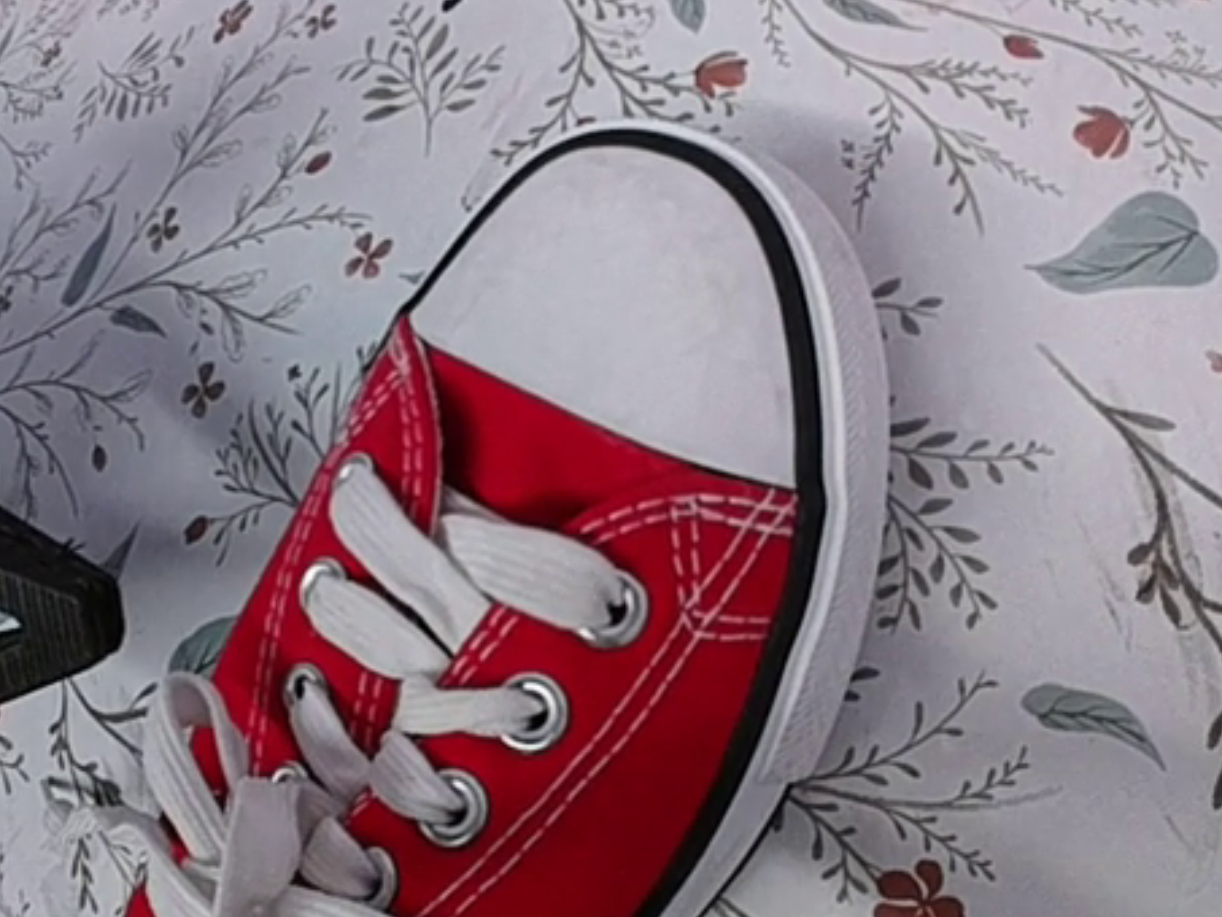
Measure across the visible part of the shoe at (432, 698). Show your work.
Physical span ≈ 8.4 cm
Endpoints: (257, 586), (722, 885)
Apparent span = √((722 - 257)² + (885 - 586)²) = 553 px
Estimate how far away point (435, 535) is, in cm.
12.5
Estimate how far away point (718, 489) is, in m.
0.11
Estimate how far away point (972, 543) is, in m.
0.13
